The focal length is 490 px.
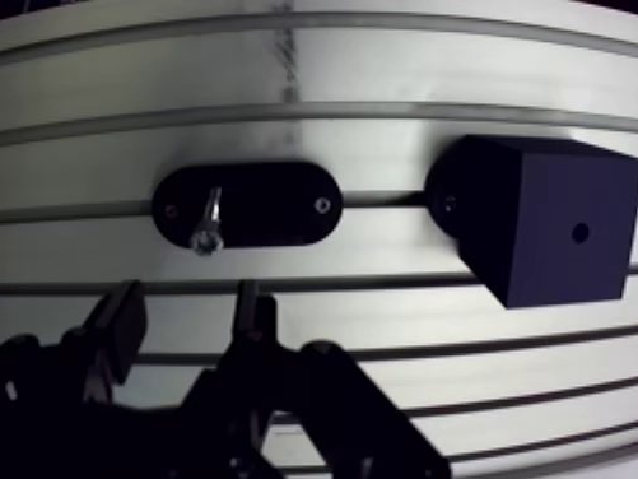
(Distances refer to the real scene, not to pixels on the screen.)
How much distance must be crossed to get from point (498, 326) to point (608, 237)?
0.111 meters

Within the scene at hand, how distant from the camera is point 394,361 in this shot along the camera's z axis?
30.7 centimetres

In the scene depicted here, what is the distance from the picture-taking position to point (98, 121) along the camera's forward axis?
25.7 centimetres

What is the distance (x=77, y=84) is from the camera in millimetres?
241

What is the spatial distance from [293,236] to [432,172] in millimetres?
86

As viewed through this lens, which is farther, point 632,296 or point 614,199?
point 632,296

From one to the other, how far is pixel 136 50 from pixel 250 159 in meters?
0.089

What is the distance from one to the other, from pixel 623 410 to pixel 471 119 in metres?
0.283

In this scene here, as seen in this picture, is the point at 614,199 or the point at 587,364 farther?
the point at 587,364

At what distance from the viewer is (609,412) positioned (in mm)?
338

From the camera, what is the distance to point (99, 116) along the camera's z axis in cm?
24.8

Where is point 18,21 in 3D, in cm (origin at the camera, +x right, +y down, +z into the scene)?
(-17.3, -13.1, 22.6)

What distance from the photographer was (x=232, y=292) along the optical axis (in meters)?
0.286

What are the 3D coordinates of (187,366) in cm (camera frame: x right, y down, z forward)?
(-8.4, 8.2, 29.9)

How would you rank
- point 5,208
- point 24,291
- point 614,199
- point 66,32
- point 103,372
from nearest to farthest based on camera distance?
point 103,372, point 614,199, point 66,32, point 5,208, point 24,291

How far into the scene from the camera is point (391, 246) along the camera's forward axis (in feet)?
0.927

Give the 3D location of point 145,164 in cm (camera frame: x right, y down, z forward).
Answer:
(-9.6, -4.2, 25.9)

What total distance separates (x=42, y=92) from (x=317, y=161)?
0.166 meters

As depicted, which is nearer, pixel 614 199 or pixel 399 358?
pixel 614 199

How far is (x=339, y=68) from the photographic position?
0.822ft

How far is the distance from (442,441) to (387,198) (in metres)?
0.187

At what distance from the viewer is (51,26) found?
22.9 centimetres

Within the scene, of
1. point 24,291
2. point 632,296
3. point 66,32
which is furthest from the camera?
point 632,296
